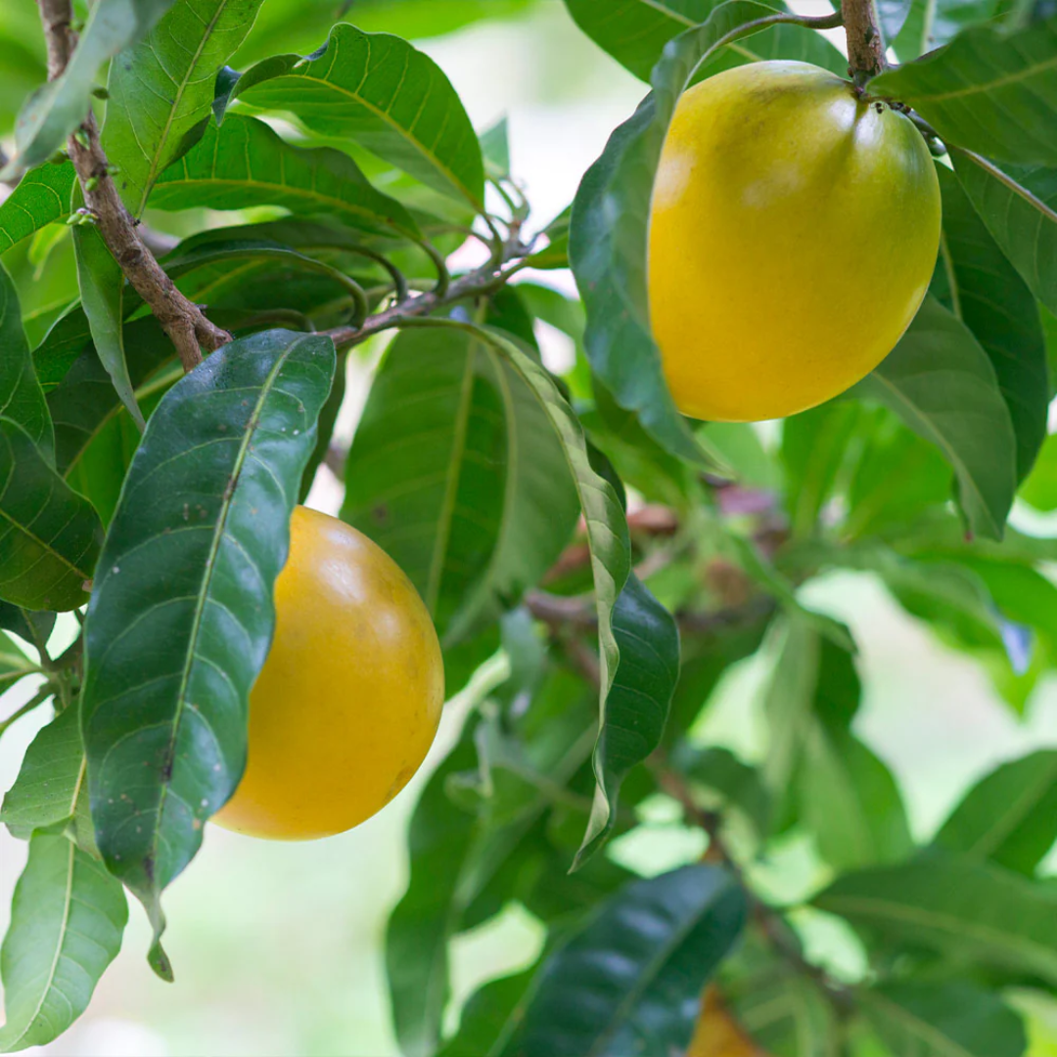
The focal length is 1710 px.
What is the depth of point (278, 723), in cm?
40.0
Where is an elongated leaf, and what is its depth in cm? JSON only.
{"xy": [192, 597], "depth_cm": 38.0}
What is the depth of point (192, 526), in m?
0.386
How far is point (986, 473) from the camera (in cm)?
52.6
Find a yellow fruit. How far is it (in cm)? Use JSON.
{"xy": [785, 239], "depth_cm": 40.3}
